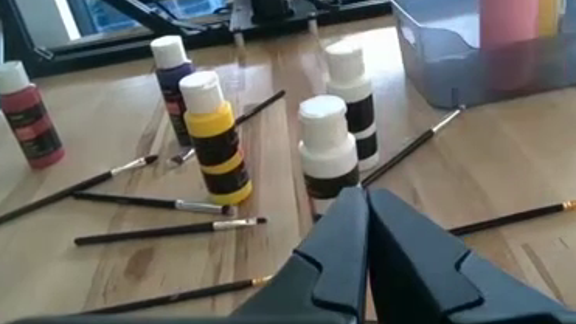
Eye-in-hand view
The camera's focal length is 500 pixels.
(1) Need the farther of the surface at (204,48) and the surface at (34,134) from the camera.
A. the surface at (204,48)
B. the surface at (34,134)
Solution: A
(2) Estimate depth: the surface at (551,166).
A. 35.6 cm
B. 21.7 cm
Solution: A
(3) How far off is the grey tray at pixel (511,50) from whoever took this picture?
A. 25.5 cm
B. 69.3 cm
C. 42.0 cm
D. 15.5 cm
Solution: C
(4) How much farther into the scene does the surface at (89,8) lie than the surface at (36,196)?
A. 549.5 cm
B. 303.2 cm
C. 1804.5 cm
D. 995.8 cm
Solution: B
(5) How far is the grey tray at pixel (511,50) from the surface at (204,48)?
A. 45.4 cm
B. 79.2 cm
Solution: A
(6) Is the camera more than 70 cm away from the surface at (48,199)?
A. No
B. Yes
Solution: A
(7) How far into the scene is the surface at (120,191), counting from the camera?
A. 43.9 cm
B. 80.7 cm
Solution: A
